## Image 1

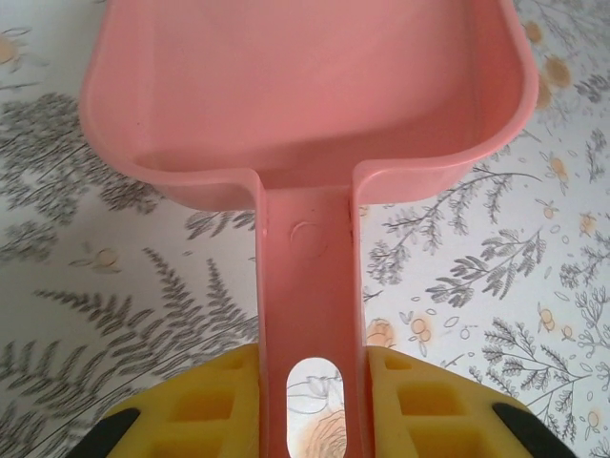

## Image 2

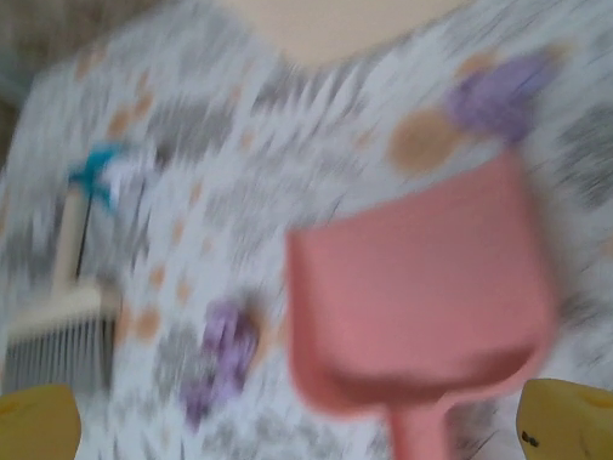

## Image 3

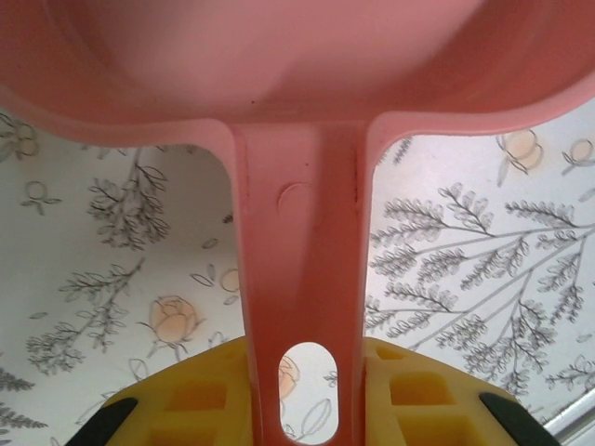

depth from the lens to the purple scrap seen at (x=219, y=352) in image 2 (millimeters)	294
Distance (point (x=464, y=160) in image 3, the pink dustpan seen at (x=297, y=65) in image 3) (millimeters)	58
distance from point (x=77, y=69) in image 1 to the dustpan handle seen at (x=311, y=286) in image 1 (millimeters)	162
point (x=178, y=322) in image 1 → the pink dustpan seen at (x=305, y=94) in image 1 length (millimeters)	110
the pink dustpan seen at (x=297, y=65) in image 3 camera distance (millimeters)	94
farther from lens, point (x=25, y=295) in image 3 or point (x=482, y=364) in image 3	point (x=482, y=364) in image 3
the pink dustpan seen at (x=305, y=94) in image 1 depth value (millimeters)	134
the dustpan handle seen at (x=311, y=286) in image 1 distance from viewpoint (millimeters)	90
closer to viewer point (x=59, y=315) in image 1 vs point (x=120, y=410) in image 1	point (x=120, y=410) in image 1
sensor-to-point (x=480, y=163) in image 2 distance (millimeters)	272
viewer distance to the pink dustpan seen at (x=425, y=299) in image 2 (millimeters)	261
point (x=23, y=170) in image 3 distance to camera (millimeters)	104
